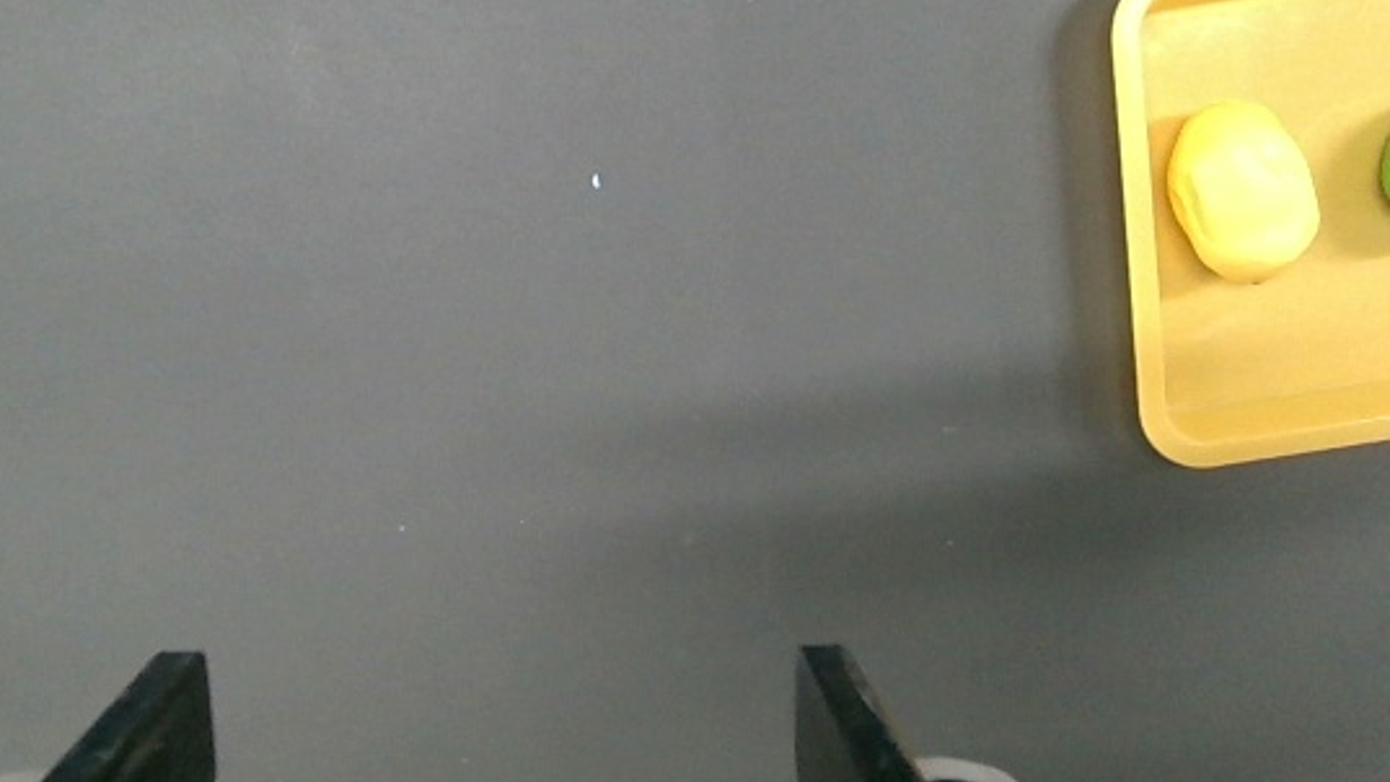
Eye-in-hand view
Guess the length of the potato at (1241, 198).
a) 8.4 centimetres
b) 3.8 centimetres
a
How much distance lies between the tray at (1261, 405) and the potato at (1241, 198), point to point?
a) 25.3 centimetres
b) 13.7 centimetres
b
